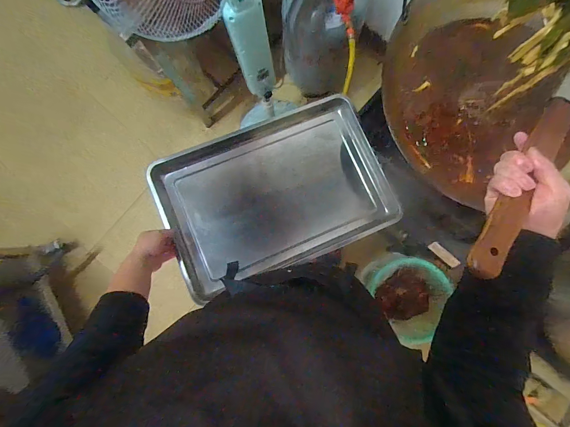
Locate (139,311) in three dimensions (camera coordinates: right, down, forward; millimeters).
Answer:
(-244, 164, 480)

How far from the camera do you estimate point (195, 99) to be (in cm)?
115.7

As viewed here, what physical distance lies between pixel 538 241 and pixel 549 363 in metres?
0.438

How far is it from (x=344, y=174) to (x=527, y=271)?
2.839 feet

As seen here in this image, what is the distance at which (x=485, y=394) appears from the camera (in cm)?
107.0

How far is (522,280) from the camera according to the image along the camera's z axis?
1088 mm

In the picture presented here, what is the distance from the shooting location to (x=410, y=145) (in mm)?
694

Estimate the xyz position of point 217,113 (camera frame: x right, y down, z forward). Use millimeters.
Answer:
(-300, -442, 1267)

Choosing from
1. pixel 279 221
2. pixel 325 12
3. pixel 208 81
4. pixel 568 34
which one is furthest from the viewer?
pixel 208 81

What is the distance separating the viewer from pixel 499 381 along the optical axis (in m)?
1.072

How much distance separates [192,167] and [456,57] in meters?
0.677

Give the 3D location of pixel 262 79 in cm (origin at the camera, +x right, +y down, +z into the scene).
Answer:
(-6.3, -37.4, 80.0)

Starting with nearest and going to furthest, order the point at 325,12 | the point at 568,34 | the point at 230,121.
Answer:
the point at 568,34 < the point at 325,12 < the point at 230,121

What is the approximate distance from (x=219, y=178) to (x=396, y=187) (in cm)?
47.8

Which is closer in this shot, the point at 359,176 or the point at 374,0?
the point at 359,176

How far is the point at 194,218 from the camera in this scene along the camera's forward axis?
71.4 cm

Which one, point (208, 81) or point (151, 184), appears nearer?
point (151, 184)

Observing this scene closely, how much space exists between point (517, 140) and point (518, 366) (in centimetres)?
107.7

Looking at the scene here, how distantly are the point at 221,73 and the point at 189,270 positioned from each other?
882 millimetres

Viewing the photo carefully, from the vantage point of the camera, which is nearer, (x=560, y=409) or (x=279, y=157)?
(x=279, y=157)

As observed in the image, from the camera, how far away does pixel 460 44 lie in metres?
0.639

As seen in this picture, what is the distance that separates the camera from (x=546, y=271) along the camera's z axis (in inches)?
40.74

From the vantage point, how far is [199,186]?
0.736m
